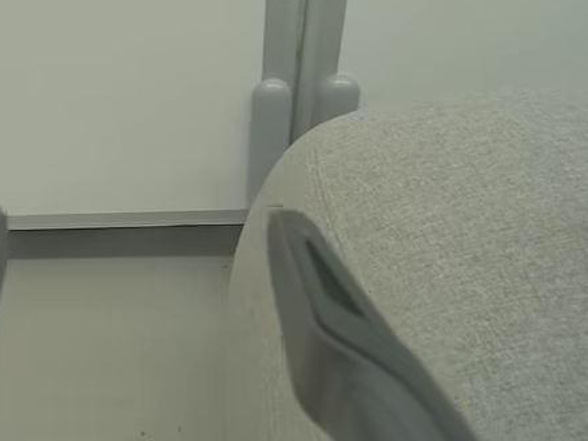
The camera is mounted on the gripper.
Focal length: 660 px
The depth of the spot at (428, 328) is 26 cm.
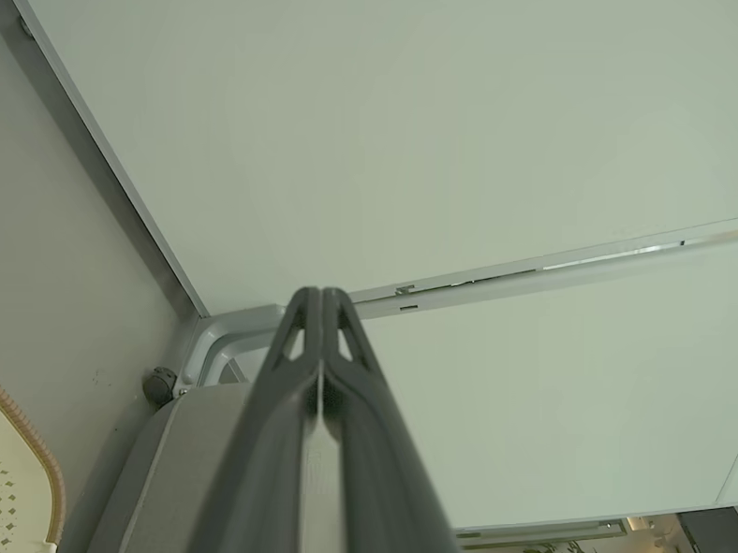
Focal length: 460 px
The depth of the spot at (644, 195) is 79 cm.
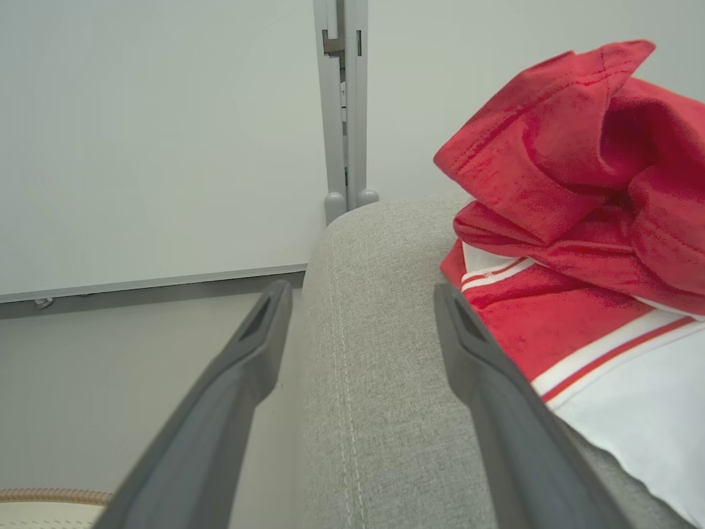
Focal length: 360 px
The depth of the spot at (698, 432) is 14 cm.
